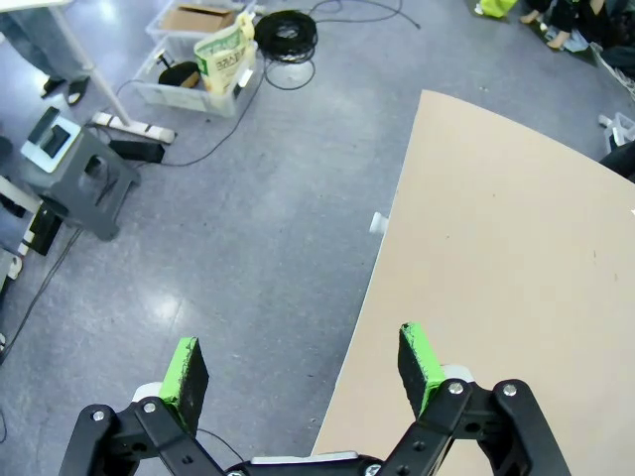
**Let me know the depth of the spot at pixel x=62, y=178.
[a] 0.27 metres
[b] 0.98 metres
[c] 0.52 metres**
b

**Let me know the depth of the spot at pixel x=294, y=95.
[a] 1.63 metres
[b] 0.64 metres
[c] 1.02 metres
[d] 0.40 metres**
a

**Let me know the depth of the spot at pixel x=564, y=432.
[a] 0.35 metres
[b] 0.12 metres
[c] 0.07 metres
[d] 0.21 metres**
a

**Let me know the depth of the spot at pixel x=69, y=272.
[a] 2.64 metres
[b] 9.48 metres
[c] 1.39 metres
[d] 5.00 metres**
c

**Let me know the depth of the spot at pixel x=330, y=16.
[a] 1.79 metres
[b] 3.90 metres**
a

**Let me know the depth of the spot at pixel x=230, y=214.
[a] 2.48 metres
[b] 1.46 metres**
b

